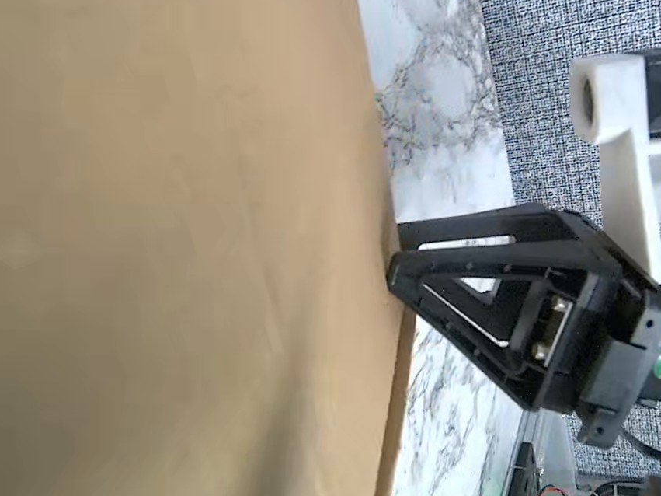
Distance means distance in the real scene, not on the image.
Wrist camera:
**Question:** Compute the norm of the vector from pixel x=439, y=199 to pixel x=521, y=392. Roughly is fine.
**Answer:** 20 cm

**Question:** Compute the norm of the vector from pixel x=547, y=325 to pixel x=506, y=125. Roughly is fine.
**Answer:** 46 cm

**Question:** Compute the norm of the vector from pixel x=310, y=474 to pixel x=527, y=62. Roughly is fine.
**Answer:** 54 cm

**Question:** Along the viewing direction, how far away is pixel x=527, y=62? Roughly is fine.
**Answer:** 56 cm

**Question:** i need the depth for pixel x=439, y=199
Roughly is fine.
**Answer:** 39 cm

